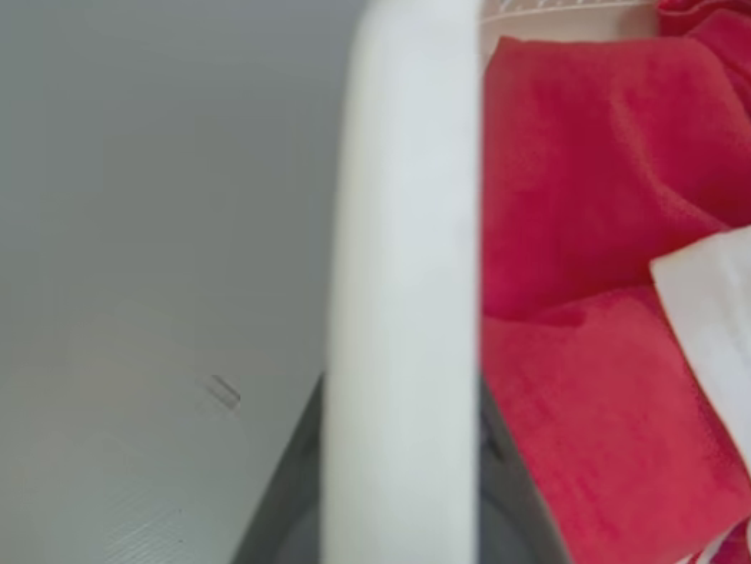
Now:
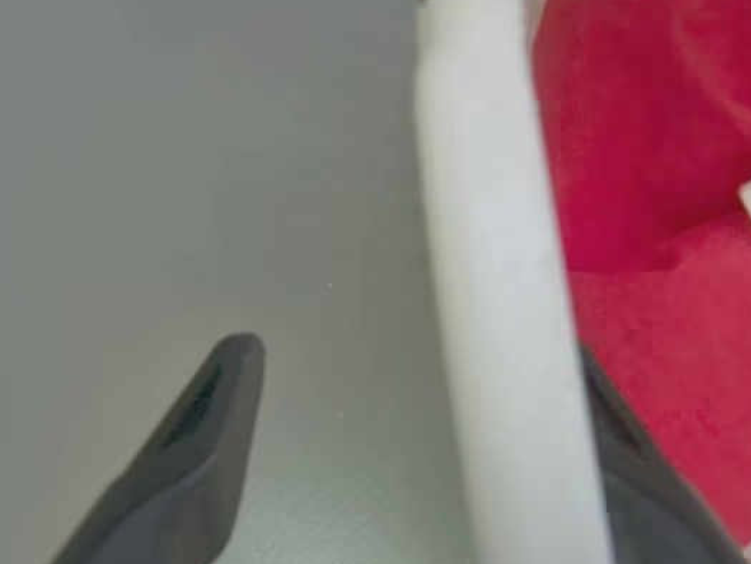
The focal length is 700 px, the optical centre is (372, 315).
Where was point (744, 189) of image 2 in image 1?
[655, 263]
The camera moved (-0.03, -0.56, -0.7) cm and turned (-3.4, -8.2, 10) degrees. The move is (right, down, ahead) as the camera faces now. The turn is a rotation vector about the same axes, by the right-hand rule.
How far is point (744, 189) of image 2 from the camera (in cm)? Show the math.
Same point in image 1: (655, 263)
Lens distortion: small
Corrected for the turn = (655, 263) rotated by (3.4, 8.2, -10) degrees = (764, 154)
Parallax in y = 154 - 189 = -35 px
Pixels from centre = 154 - 315 = -161 px
Depth = (focal length * move down - pixels from centre * move ahead) / parallax = (700 * (-0.56) - (-161) * (-0.7)) / (-35) = (-392 - 112.7) / (-35) = -504.7 / (-35) = 14.4 cm
